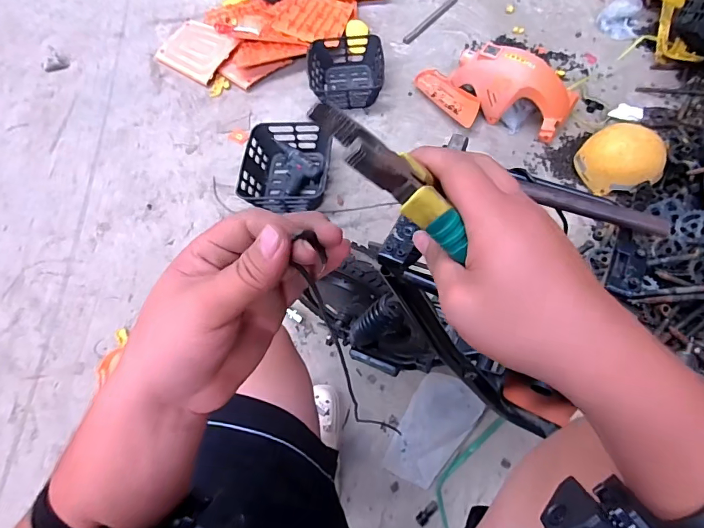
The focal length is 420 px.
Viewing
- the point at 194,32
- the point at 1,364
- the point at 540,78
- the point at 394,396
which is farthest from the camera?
the point at 194,32

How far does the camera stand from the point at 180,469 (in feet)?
0.909

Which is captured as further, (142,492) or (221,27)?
(221,27)

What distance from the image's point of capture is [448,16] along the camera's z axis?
201.5 centimetres

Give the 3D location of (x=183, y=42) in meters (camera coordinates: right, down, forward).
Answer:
(-0.798, -1.060, 2.039)

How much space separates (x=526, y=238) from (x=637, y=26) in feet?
7.864

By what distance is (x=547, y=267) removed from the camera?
0.199 meters

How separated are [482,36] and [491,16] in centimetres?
17.2

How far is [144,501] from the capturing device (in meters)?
0.270

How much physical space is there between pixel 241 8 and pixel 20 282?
171.7cm

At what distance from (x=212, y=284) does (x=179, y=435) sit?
101 millimetres

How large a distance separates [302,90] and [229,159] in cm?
52.8

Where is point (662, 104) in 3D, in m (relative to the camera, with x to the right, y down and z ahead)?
(1.219, -0.625, 1.579)

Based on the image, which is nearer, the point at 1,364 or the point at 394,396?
the point at 394,396

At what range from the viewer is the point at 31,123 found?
1899 mm

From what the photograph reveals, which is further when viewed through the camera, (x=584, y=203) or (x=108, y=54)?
(x=108, y=54)

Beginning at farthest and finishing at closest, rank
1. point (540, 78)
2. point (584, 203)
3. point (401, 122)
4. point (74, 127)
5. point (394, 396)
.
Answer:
point (74, 127) > point (401, 122) > point (540, 78) > point (394, 396) > point (584, 203)

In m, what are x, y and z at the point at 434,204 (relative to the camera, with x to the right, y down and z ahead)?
(0.043, -0.031, 0.216)

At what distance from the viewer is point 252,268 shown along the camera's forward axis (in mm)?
228

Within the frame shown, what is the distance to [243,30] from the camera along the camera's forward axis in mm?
1969

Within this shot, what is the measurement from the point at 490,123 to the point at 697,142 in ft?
2.166

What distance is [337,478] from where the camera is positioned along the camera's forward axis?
99.4 centimetres

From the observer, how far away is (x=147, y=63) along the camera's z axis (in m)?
2.036
